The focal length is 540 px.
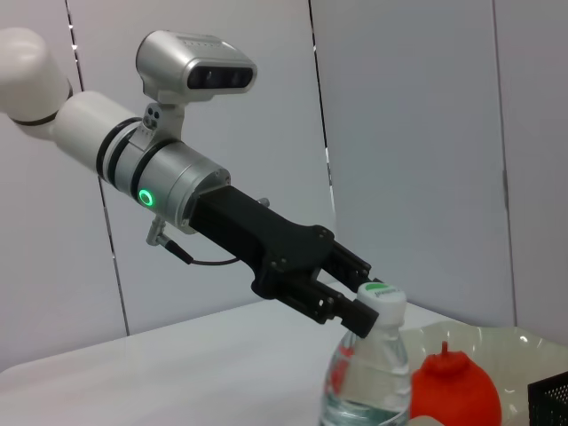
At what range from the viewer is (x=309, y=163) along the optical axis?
98.7 centimetres

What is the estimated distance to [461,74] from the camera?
67.9 cm

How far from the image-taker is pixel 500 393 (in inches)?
21.21

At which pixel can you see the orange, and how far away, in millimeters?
(455,386), 470 millimeters

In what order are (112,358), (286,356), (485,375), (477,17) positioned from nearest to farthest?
(485,375), (477,17), (286,356), (112,358)

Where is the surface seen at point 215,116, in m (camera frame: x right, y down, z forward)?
(-0.126, -0.165, 0.908)

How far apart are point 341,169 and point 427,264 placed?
0.252 m

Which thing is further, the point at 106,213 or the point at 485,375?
the point at 106,213

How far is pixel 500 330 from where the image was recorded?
0.577 metres

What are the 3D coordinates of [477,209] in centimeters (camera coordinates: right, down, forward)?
(24.2, -0.6, 70.1)

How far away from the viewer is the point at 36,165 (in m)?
0.809

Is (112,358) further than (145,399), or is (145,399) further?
(112,358)

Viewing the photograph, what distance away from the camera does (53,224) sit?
0.827 meters

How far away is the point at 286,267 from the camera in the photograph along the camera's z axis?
352 mm

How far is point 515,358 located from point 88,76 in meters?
0.697

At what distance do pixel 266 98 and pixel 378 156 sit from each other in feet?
0.746

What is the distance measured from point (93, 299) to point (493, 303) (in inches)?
23.55

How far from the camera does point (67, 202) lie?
2.724 ft
